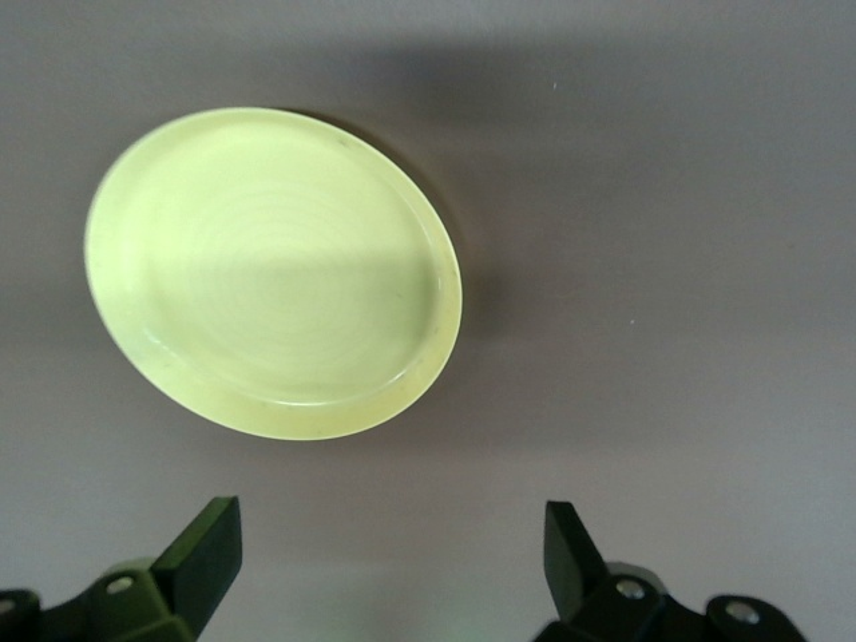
What would it take, sideways and vertically, for the arm to point at the yellow plate seen at <276, 270>? A rough figure will do. Use a full sentence.
Answer: The end effector points straight at the yellow plate seen at <276, 270> after shifting 7 centimetres left and 7 centimetres up.
Please estimate how far the yellow plate seen at <276, 270> lies ahead of the gripper tips along its pointing axis. A rough figure will do. Use a full sentence.
Answer: In the pointing direction, the distance still to close between the jaws and the yellow plate seen at <276, 270> is 12 centimetres.
